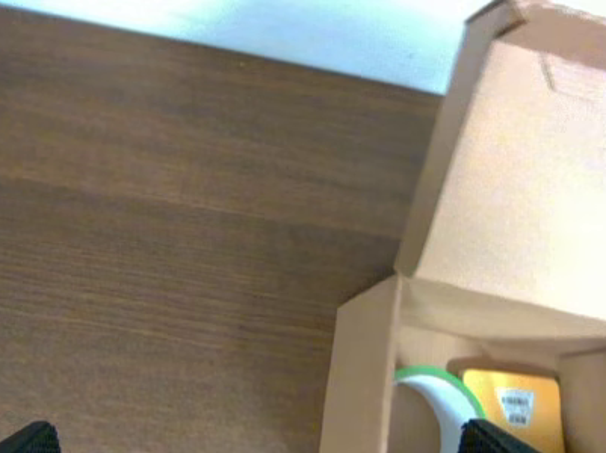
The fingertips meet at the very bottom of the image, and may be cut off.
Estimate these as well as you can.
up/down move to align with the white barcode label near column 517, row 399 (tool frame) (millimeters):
169 down
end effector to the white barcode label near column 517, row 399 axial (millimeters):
211
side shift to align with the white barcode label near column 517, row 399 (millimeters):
185 right
